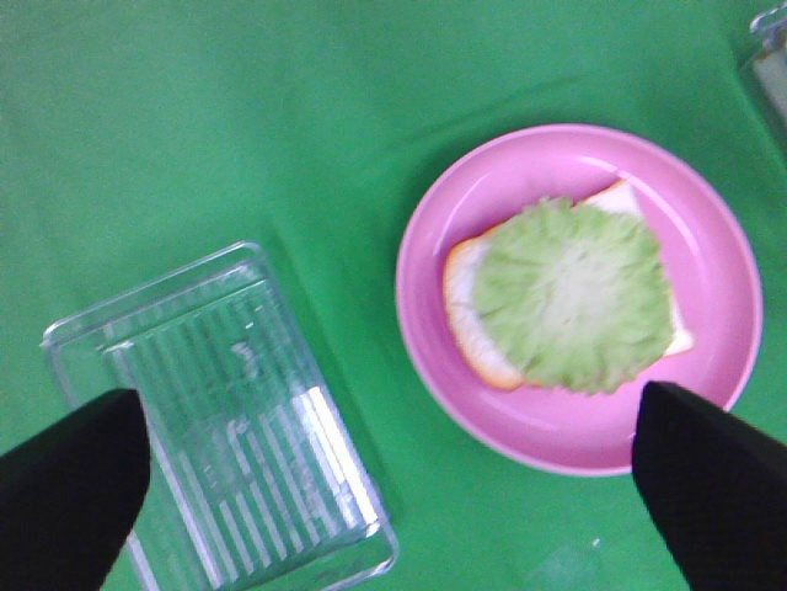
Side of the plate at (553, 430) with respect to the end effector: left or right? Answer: right
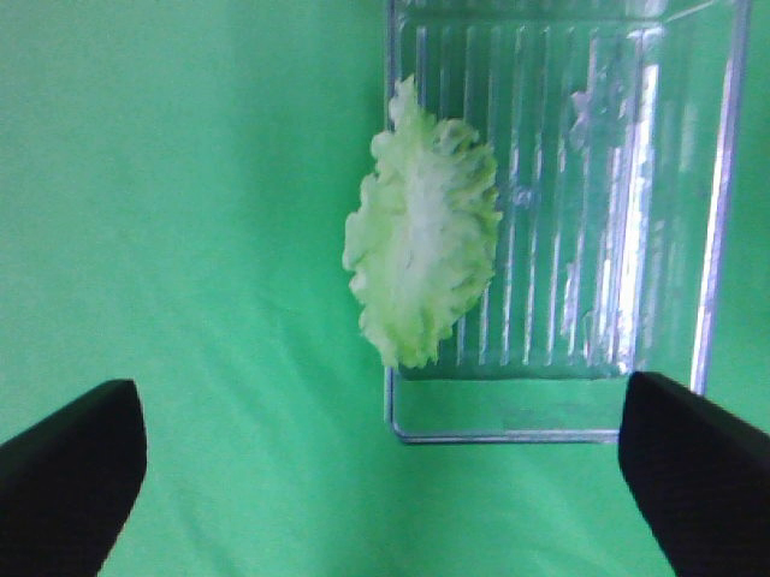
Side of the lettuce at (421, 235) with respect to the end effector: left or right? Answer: right
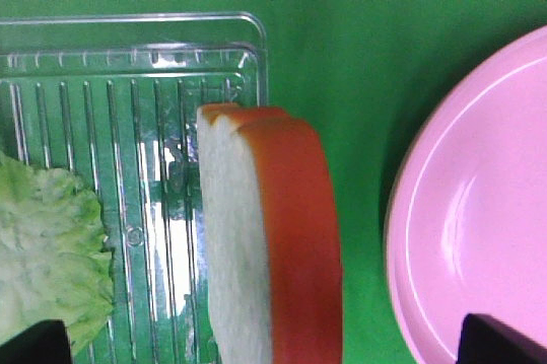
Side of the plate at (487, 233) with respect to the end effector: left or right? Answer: right
